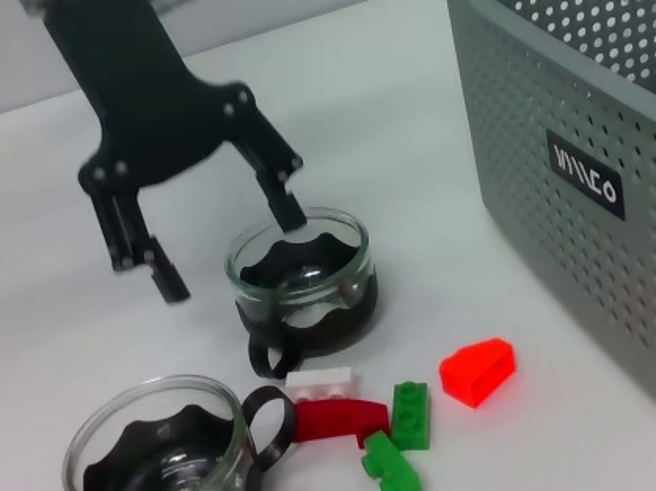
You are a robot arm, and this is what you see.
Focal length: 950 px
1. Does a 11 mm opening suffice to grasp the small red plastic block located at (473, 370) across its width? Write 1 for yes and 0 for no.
0
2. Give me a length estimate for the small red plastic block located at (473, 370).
I'd put the small red plastic block located at (473, 370) at 36 mm.
